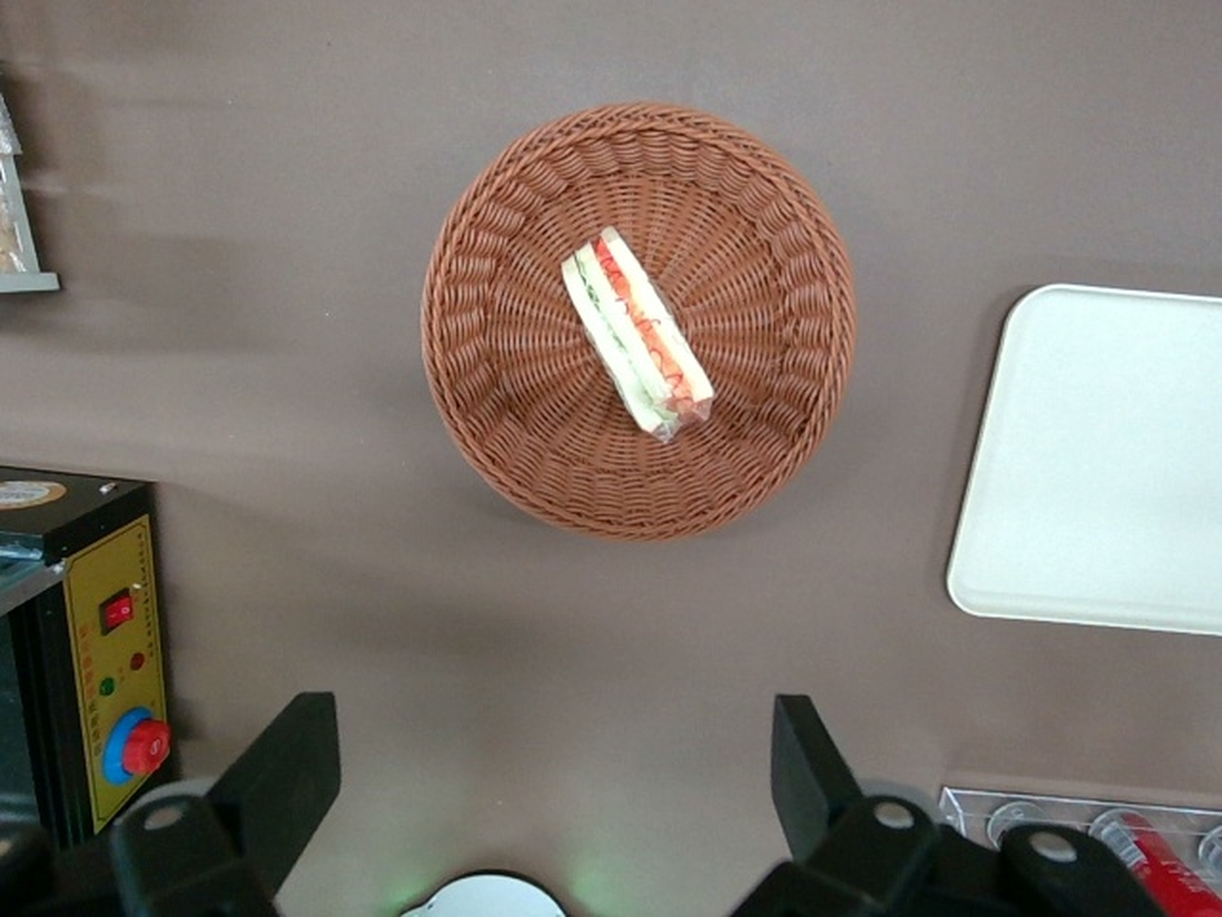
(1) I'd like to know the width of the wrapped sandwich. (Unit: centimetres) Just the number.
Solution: 4.9
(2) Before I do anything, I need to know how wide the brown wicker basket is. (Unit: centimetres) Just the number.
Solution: 29.0
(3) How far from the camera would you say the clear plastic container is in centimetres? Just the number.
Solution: 66.8
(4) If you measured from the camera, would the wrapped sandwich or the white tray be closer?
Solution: wrapped sandwich
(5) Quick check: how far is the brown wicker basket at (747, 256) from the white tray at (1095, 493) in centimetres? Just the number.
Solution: 33.5
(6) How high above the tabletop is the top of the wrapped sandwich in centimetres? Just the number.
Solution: 12.7
